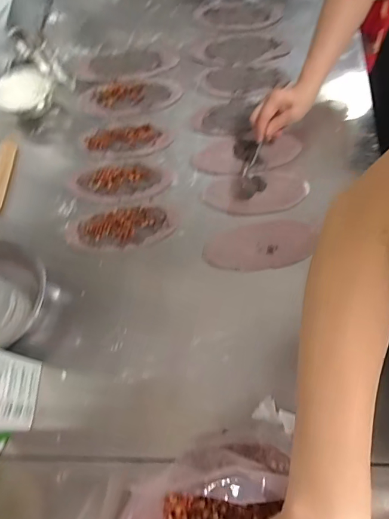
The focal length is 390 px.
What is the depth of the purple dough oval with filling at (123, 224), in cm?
68.1
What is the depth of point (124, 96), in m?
0.790
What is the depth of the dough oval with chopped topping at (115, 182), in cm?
71.6
